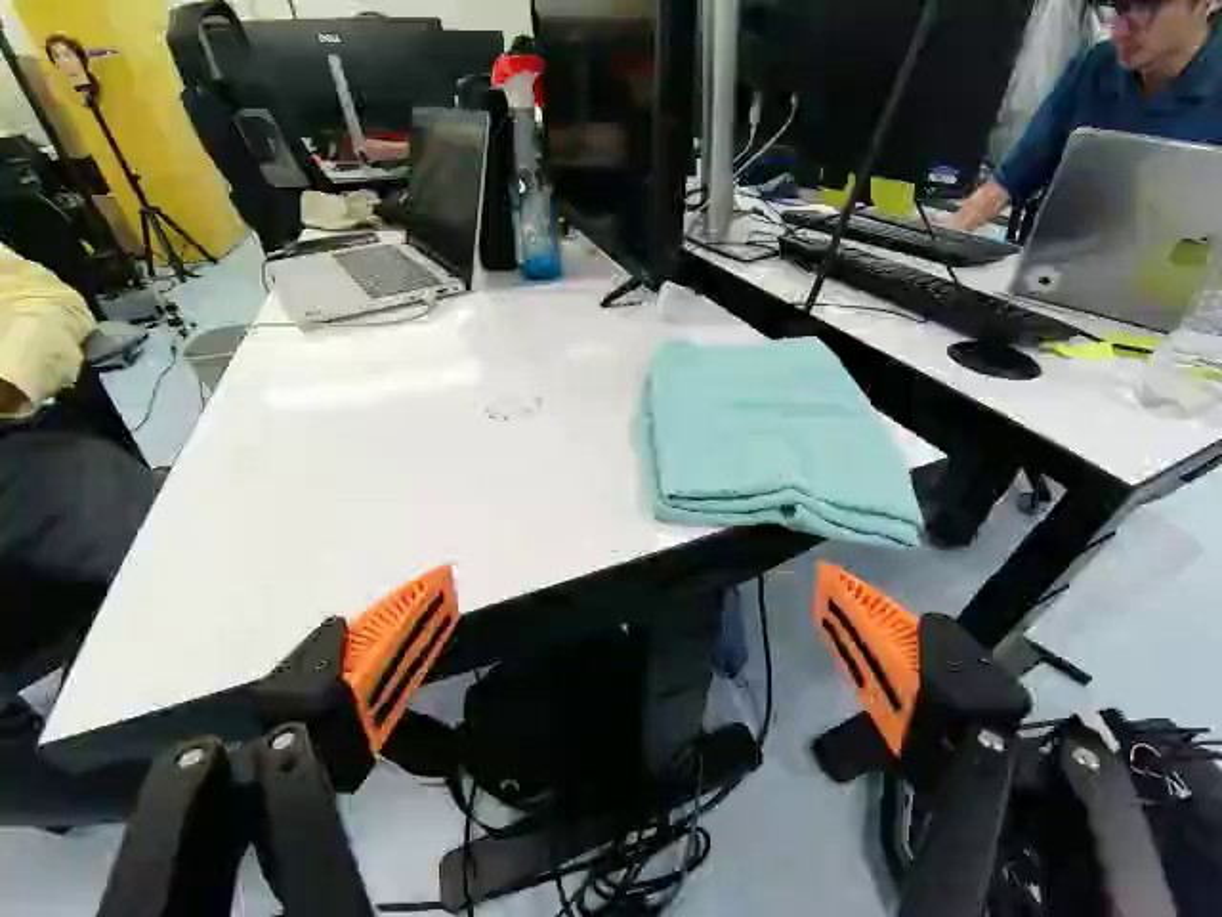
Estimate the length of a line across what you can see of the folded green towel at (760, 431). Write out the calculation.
Real span: about 22.1 cm
Opposite edges: (637, 418), (898, 447)
Span in pixels = sqrt((898 - 637)^2 + (447 - 418)^2) = 263 px
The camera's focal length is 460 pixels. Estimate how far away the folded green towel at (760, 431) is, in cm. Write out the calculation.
Depth = focal length * real span / span in pixels = 460 * 22.1 / 263 = 38.7 cm
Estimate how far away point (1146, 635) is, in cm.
107.8
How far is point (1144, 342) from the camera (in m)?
0.531
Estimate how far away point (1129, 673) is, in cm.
100.8
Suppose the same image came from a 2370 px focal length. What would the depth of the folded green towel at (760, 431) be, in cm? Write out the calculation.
Depth = focal length * real span / span in pixels = 2370 * 22.1 / 263 = 199.2 cm
